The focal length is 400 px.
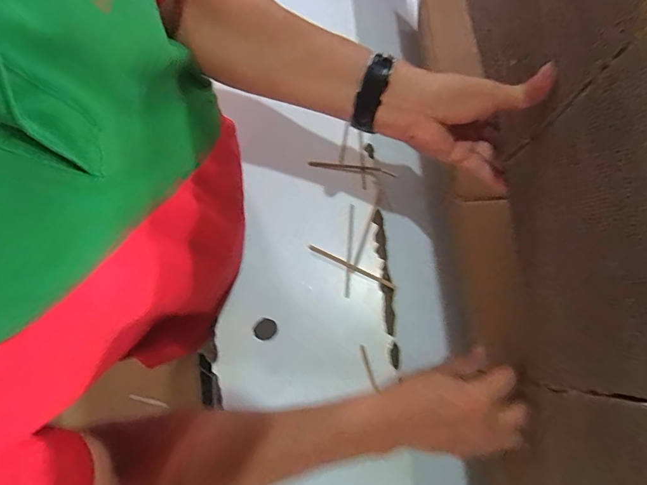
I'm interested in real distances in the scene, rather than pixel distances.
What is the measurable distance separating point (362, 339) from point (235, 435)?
170 mm

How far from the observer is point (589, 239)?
0.940 ft

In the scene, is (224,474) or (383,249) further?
(383,249)

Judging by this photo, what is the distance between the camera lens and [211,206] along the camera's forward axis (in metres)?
0.326

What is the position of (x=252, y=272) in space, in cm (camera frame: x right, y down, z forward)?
(-8.0, 3.3, 44.9)

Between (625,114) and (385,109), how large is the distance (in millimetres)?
167

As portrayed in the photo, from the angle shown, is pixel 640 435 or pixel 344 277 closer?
pixel 640 435

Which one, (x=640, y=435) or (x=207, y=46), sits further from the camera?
(x=207, y=46)

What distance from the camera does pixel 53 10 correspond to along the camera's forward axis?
0.174m

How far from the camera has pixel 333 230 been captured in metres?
0.460

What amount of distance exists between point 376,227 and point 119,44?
312 mm

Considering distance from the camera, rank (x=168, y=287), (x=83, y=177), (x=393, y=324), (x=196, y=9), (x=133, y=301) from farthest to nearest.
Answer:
(x=393, y=324) > (x=196, y=9) > (x=168, y=287) > (x=133, y=301) > (x=83, y=177)

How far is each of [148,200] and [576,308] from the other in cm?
31.9

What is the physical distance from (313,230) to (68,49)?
11.91 inches

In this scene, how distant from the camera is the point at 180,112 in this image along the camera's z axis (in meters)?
0.308

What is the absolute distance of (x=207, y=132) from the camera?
13.19 inches

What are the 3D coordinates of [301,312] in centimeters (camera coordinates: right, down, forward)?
(-2.4, 7.8, 44.4)

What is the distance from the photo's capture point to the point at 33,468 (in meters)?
0.228

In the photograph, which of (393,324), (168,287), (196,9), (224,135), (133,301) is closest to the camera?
(133,301)

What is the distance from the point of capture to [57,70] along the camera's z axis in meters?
0.180

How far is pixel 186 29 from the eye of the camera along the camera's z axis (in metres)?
0.330

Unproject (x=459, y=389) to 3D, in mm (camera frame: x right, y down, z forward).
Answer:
(120, 130, 352)

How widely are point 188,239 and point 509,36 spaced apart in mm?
346
